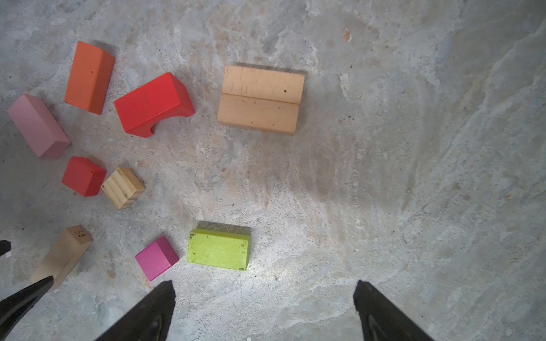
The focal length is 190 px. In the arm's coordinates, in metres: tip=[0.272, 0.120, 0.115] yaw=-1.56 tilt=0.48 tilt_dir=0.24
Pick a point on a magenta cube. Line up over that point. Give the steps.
Magenta cube: at (156, 258)
Going straight down, the gripper lands at: (273, 235)
Error right in the picture ≈ -0.119 m
Error up in the picture ≈ -0.021 m
Picture right, in the arm's axes = (cos(yaw), sin(yaw)) = (cos(-1.56), sin(-1.56)) = (0.011, -1.000)
Picture up, in the arm's axes = (-sin(yaw), cos(yaw)) = (1.000, 0.011)
Move = error right × picture right + error up × picture up = -0.119 × (0.011, -1.000) + (-0.021) × (1.000, 0.011) = (-0.022, 0.119) m
Target = tip + move = (0.272, 0.120) + (-0.022, 0.119) = (0.250, 0.239) m
Length of the move = √((-0.022)² + 0.119²) = 0.121 m
Lined up before the move (within 0.02 m)? 0.121 ≥ 0.02, so no
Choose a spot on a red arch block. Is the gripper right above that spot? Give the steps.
Red arch block: at (160, 101)
Going straight down, the gripper lands at: (273, 235)
Error right in the picture ≈ -0.099 m
Error up in the picture ≈ 0.120 m
Picture right, in the arm's axes = (cos(yaw), sin(yaw)) = (cos(-1.56), sin(-1.56)) = (0.011, -1.000)
Picture up, in the arm's axes = (-sin(yaw), cos(yaw)) = (1.000, 0.011)
Move = error right × picture right + error up × picture up = -0.099 × (0.011, -1.000) + 0.120 × (1.000, 0.011) = (0.119, 0.100) m
Target = tip + move = (0.272, 0.120) + (0.119, 0.100) = (0.391, 0.220) m
Length of the move = √(0.119² + 0.100²) = 0.155 m
Lined up (within 0.02 m)? 0.155 ≥ 0.02, so no
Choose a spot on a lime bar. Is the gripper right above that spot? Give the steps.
Lime bar: at (219, 249)
Going straight down, the gripper lands at: (273, 235)
Error right in the picture ≈ -0.052 m
Error up in the picture ≈ -0.010 m
Picture right, in the arm's axes = (cos(yaw), sin(yaw)) = (cos(-1.56), sin(-1.56)) = (0.011, -1.000)
Picture up, in the arm's axes = (-sin(yaw), cos(yaw)) = (1.000, 0.011)
Move = error right × picture right + error up × picture up = -0.052 × (0.011, -1.000) + (-0.010) × (1.000, 0.011) = (-0.011, 0.052) m
Target = tip + move = (0.272, 0.120) + (-0.011, 0.052) = (0.261, 0.172) m
Length of the move = √((-0.011)² + 0.052²) = 0.053 m
Lined up (within 0.02 m)? 0.053 ≥ 0.02, so no
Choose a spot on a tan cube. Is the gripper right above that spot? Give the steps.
Tan cube: at (124, 188)
Going straight down, the gripper lands at: (273, 235)
Error right in the picture ≈ -0.153 m
Error up in the picture ≈ 0.047 m
Picture right, in the arm's axes = (cos(yaw), sin(yaw)) = (cos(-1.56), sin(-1.56)) = (0.011, -1.000)
Picture up, in the arm's axes = (-sin(yaw), cos(yaw)) = (1.000, 0.011)
Move = error right × picture right + error up × picture up = -0.153 × (0.011, -1.000) + 0.047 × (1.000, 0.011) = (0.045, 0.154) m
Target = tip + move = (0.272, 0.120) + (0.045, 0.154) = (0.317, 0.274) m
Length of the move = √(0.045² + 0.154²) = 0.160 m
Lined up (within 0.02 m)? 0.160 ≥ 0.02, so no
